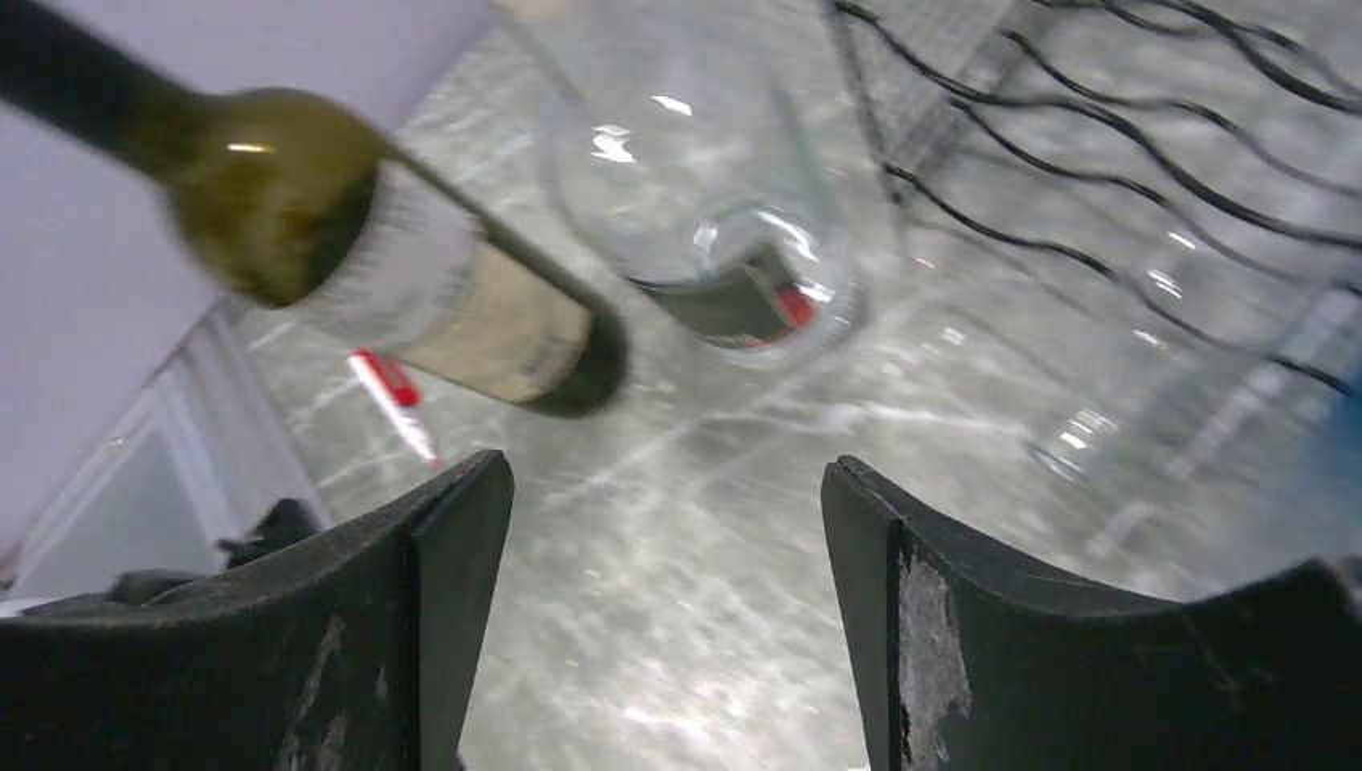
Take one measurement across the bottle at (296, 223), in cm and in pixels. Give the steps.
Actual size ≈ 6.8 cm
Opposite edges: (259, 302), (349, 112)
Size in pixels = sqrt((349 - 259)^2 + (302 - 112)^2) = 210 px
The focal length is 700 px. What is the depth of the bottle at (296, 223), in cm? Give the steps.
Distance = focal length * actual size / size in pixels = 700 * 6.8 / 210 = 22.7 cm
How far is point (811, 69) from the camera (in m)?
0.385
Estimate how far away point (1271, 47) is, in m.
0.295
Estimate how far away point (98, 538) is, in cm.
51.8
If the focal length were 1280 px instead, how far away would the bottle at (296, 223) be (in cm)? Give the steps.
Distance = focal length * actual size / size in pixels = 1280 * 6.8 / 210 = 41.4 cm
